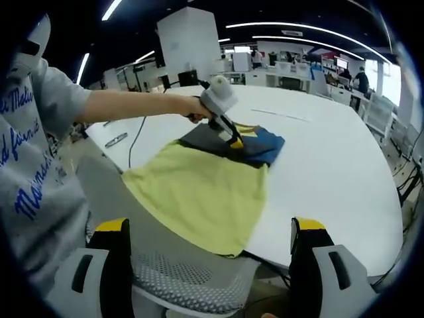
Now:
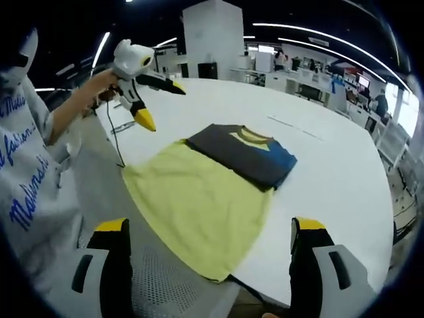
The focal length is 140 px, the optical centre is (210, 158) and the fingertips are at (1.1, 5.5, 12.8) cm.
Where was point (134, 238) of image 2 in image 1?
[134, 237]
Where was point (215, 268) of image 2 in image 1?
[227, 244]
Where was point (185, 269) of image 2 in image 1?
[198, 251]
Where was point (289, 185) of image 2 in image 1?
[282, 162]
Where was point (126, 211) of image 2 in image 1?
[128, 210]
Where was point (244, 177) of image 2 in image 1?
[238, 161]
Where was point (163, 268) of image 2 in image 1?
[175, 255]
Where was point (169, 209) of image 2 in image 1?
[172, 201]
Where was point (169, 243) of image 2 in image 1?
[177, 230]
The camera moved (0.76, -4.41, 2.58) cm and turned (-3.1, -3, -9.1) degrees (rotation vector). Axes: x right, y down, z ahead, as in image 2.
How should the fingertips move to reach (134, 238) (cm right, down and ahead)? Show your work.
Same point in image 1: (134, 237)
Lens distortion: too large to triangulate
Depth ≈ 21.2 cm
Right of the camera ≈ -14.8 cm
Down from the camera ≈ 15.5 cm
Offset = (right, down, depth) - fingertips = (-14.8, 15.5, 21.2) - (1.1, 5.5, 12.8) = (-15.9, 10.0, 8.4) cm
Is that point where the fingertips would close? no
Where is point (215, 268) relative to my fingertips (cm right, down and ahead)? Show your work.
Same point in image 1: (227, 244)
Lens distortion: too large to triangulate
Depth ≈ 17.8 cm
Right of the camera ≈ 0.9 cm
Down from the camera ≈ 17.8 cm
Offset = (right, down, depth) - fingertips = (0.9, 17.8, 17.8) - (1.1, 5.5, 12.8) = (-0.2, 12.3, 5.0) cm
Is that point where the fingertips would close? no
